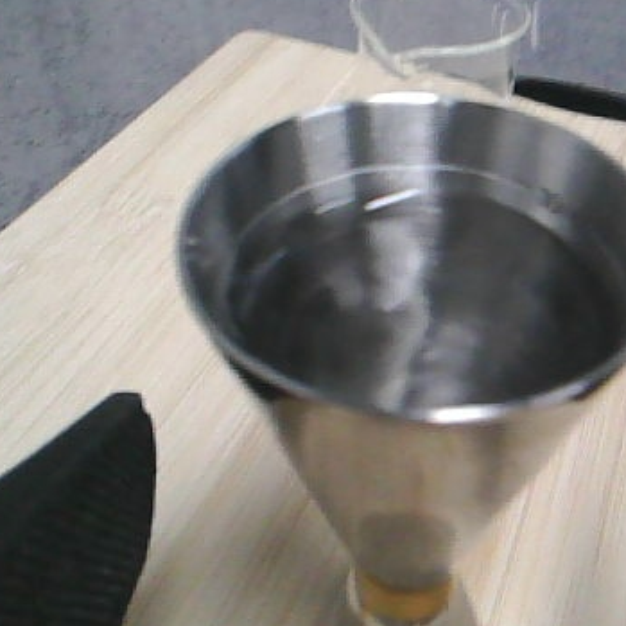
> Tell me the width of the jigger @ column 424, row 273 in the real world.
Approximately 5 cm.
